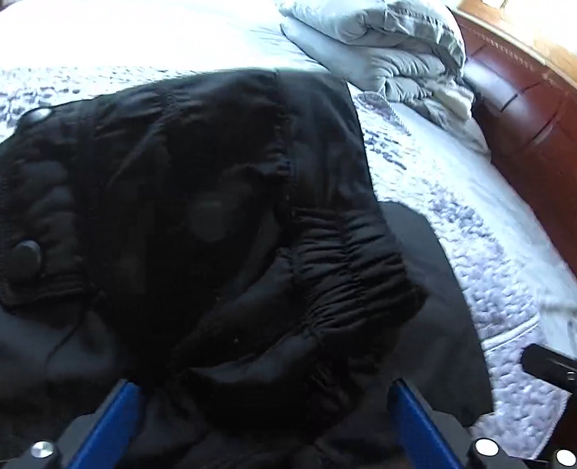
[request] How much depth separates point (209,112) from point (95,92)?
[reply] 25.7 cm.
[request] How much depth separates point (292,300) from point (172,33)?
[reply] 65.7 cm.
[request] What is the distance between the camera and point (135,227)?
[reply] 13.6 cm.
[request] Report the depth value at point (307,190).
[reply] 15.4 cm.
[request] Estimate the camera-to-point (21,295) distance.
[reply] 11.3 cm.
